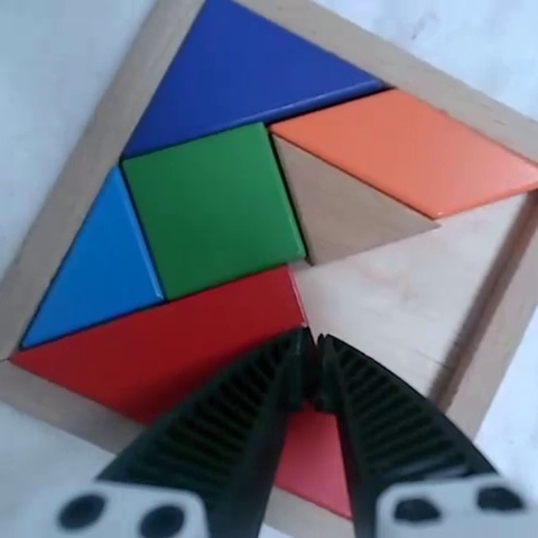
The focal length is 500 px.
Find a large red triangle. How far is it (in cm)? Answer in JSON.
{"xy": [164, 349], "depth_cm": 13.4}
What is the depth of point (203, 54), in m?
0.138
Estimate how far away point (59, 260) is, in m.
0.134
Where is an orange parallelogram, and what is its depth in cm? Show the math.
Location: (409, 151)
Edges: (391, 196), (436, 110)
Size in the image = √((436 − 391)² + (196 − 110)²) = 97 px
True size ≈ 2.8 cm
Depth = focal length × true size ÷ size in the image = 500 × 2.8 ÷ 97 = 14.4 cm
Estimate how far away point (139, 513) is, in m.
0.071
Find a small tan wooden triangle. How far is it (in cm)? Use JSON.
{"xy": [342, 214], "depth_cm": 13.8}
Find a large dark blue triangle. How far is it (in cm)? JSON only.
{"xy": [242, 73], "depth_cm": 13.9}
